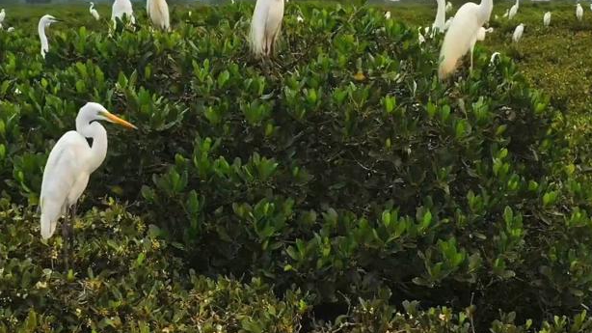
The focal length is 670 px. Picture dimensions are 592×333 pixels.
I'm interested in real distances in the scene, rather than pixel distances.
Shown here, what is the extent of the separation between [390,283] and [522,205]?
1007 millimetres

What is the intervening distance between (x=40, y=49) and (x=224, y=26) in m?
3.42

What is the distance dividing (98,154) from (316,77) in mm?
1731

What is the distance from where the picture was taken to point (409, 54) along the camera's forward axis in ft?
18.4

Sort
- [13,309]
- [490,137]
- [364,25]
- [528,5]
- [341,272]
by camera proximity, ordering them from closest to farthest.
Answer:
[13,309], [341,272], [490,137], [364,25], [528,5]

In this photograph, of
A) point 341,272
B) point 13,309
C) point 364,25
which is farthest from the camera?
point 364,25

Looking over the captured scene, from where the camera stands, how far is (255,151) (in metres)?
4.30

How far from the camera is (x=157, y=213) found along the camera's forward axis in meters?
4.08

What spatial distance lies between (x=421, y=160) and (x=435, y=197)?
0.83 feet

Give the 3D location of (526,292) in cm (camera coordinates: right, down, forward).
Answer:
(143, 78, 420)

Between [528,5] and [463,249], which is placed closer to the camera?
[463,249]

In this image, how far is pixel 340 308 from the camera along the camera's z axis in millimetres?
4172

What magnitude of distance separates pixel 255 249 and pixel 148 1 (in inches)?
230

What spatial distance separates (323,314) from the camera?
169 inches

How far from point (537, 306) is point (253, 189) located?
6.31ft

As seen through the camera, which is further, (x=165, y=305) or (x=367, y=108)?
(x=367, y=108)

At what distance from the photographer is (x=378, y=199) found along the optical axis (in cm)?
436

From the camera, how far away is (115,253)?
354cm

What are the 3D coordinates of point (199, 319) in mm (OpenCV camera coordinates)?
(-449, 704, 3147)

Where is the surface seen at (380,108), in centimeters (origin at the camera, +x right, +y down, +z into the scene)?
(55, -38, 434)

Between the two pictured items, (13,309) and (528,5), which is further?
(528,5)

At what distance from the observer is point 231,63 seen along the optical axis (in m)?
4.95

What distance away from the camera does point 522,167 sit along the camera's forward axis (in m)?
4.72
